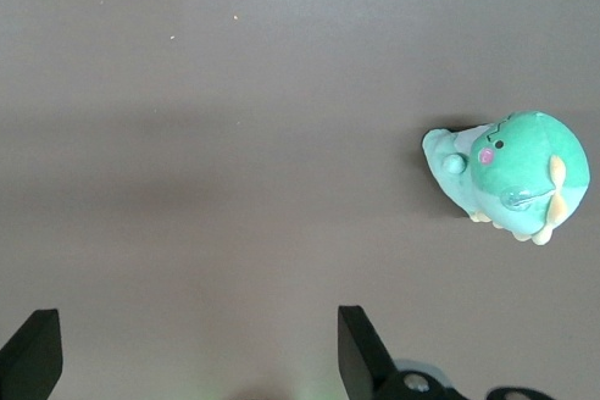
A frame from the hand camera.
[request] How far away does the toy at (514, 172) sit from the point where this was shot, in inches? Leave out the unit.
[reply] 17.6
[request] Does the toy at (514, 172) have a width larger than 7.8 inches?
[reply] No
